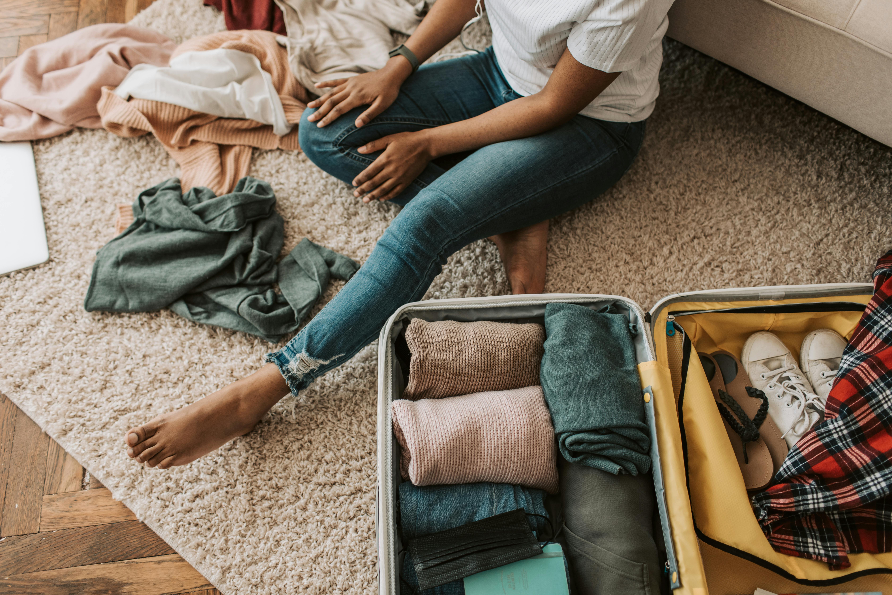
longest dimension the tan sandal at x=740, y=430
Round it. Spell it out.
Twenty-three centimetres
